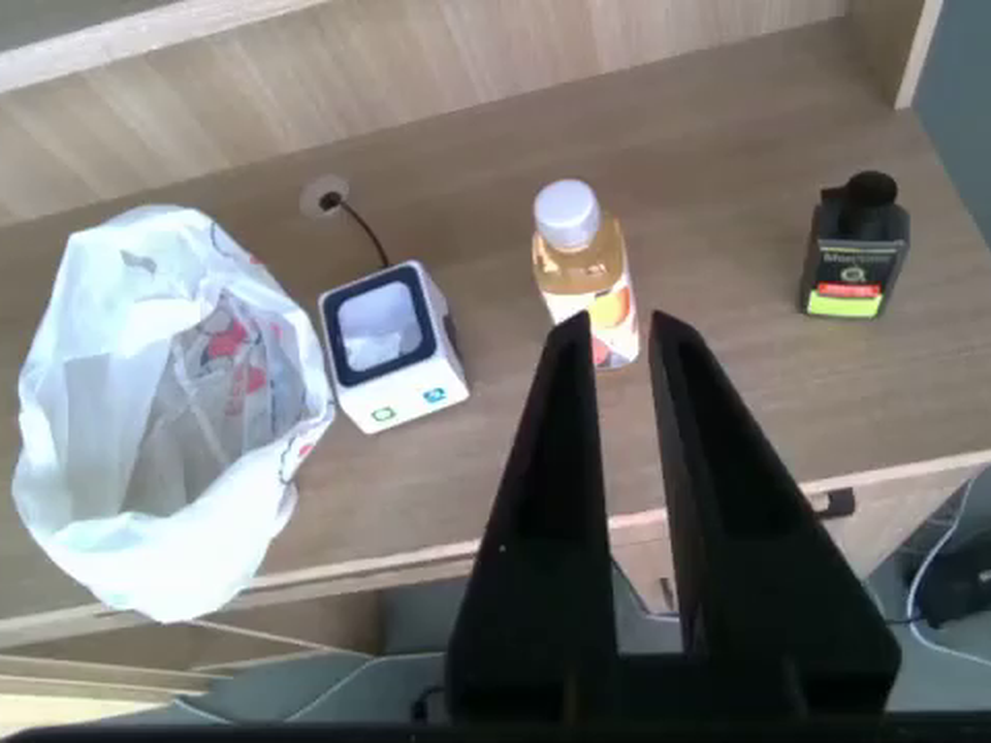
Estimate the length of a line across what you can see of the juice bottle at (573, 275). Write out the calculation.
True size ≈ 6.4 cm
Opposite edges: (537, 282), (628, 267)
Size in the image = √((628 − 537)² + (282 − 267)²) = 92 px
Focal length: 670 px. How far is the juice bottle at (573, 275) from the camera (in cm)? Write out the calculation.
Distance from the camera = focal length × true size / size in the image = 670 × 6.4 / 92 = 46.6 cm
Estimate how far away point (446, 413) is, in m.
0.580
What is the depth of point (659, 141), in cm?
70.0
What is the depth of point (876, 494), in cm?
54.7
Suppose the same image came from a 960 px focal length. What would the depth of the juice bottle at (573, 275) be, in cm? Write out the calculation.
Distance from the camera = focal length × true size / size in the image = 960 × 6.4 / 92 = 66.8 cm
